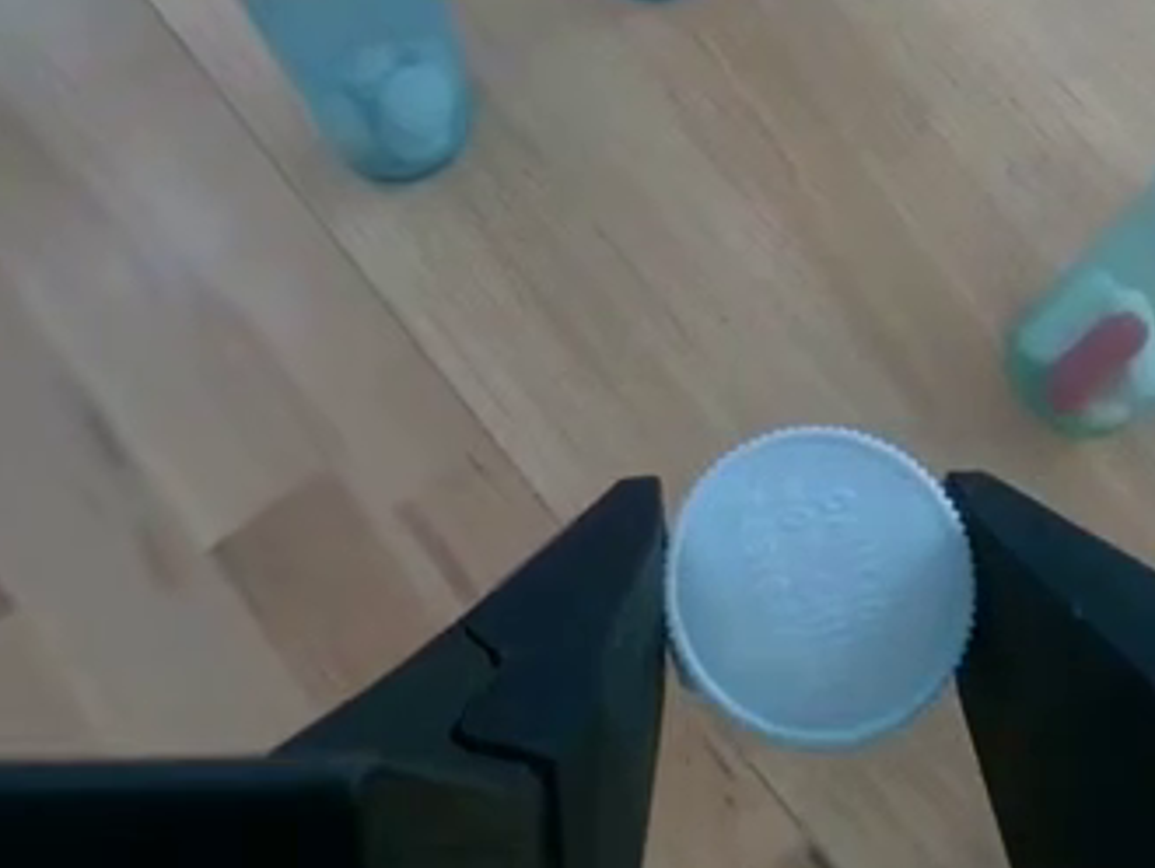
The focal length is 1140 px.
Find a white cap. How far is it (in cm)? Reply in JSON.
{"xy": [817, 554], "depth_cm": 9.4}
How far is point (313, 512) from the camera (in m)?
0.298
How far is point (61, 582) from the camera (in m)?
0.289
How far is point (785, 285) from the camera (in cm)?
16.8
